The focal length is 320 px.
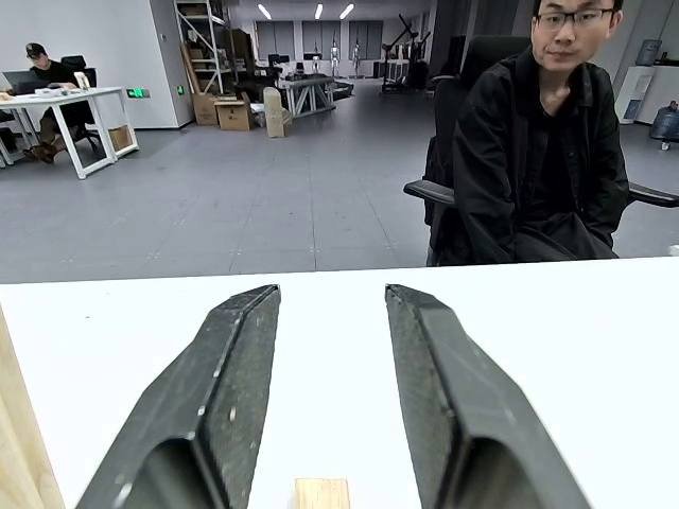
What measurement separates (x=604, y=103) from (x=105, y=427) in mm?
1375

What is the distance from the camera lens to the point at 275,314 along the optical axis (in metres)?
0.10

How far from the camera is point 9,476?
104mm

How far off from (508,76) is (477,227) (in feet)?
1.41

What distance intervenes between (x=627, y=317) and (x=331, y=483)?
400 mm

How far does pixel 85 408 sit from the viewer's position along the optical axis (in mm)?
292

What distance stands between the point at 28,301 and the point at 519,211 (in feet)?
3.88

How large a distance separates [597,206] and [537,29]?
54.9 centimetres

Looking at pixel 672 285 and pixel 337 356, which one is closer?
pixel 337 356

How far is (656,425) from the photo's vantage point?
0.901ft

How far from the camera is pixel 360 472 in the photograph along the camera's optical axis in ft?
0.81

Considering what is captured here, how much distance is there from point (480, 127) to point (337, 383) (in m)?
0.91

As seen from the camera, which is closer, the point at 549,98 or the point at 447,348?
the point at 447,348

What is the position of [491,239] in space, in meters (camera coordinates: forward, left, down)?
(0.960, -0.467, -0.108)

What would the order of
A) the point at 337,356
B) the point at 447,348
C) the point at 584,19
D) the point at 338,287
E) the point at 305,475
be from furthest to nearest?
1. the point at 584,19
2. the point at 338,287
3. the point at 337,356
4. the point at 305,475
5. the point at 447,348

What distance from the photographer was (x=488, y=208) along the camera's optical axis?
926 mm

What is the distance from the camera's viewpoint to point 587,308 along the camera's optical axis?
40.3 centimetres

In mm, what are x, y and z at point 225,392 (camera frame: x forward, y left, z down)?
(59, 20, 22)

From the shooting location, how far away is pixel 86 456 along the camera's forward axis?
0.844ft

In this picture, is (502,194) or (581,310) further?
(502,194)

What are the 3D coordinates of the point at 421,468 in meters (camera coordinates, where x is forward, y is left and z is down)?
(0.067, -0.018, 0.040)

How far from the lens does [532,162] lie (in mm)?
970

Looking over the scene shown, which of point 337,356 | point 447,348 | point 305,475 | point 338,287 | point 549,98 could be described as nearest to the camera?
point 447,348
